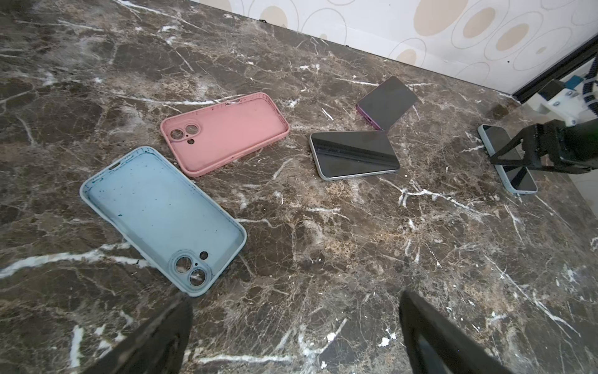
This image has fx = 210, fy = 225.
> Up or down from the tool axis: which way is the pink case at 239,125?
Up
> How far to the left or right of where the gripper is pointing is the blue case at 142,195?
Left 15.4 cm
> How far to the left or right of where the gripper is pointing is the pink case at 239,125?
Left 7.1 cm
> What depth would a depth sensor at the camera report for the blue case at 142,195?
Approximately 21.3 cm
